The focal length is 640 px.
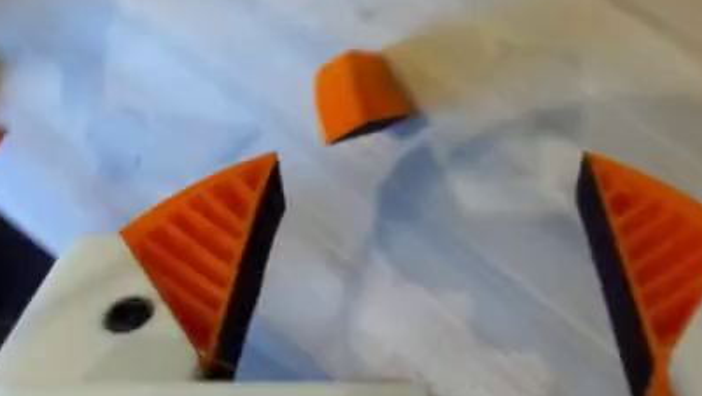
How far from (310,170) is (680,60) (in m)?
0.202

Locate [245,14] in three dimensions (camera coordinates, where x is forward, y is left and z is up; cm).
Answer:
(36.0, 5.9, 10.3)

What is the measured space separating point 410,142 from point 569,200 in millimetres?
89

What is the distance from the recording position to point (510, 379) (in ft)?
1.139

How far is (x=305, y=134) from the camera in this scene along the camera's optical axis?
360mm

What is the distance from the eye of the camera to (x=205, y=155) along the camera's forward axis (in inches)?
14.99

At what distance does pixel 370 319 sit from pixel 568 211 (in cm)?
12.5

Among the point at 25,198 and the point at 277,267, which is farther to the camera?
the point at 25,198

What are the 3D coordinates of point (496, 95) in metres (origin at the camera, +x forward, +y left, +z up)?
(0.324, -0.076, 0.053)

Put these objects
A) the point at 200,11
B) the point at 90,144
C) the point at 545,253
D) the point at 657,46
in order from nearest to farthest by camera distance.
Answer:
the point at 657,46
the point at 545,253
the point at 200,11
the point at 90,144

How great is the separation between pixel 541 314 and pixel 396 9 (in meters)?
0.179

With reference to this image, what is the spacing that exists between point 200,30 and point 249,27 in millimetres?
30

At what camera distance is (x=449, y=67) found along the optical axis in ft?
1.081

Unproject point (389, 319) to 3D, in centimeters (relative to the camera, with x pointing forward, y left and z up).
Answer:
(36.3, -2.2, -6.7)

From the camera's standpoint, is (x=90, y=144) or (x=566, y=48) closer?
(x=566, y=48)

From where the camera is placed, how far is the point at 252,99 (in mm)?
366

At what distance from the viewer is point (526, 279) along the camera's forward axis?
13.19 inches

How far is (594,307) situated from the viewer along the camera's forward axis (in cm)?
32.6

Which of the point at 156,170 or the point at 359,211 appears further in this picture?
the point at 156,170

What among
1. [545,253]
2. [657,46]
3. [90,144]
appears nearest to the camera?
[657,46]

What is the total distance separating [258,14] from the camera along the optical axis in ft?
1.173

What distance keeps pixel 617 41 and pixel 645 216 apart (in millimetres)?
166

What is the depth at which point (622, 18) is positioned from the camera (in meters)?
0.299
